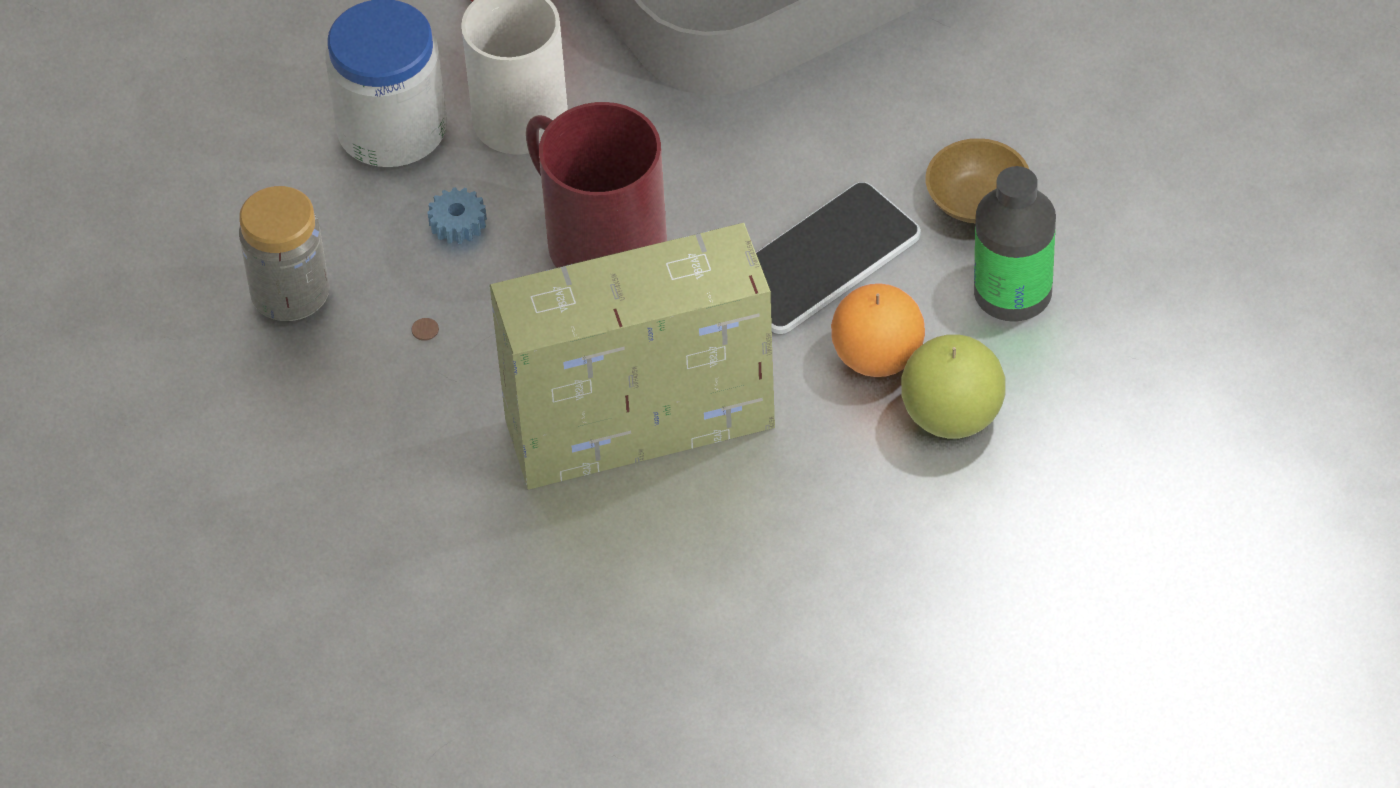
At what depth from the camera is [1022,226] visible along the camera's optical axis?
3.183m

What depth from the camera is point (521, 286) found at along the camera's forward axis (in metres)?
3.086

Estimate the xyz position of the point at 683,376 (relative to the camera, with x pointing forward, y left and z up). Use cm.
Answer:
(312.6, 1.2, 1.3)

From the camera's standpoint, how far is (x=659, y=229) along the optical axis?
327.6cm

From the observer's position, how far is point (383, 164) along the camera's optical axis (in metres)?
3.361

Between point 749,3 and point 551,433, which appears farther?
point 749,3

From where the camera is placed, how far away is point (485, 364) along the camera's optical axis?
3.251 metres

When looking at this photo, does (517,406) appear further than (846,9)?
No

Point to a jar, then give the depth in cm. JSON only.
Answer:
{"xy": [385, 83], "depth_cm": 329.1}

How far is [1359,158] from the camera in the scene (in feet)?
10.967

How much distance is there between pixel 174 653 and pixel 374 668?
145 millimetres

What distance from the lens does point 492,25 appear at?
3.355 m

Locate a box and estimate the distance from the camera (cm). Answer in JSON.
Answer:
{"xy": [635, 355], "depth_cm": 309.1}

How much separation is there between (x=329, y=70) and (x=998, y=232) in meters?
0.532

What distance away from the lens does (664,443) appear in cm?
318.2

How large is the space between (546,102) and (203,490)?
16.20 inches

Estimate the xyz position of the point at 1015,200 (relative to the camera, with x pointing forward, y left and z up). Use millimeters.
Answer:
(3168, -230, 141)

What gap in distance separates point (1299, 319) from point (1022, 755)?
440 mm
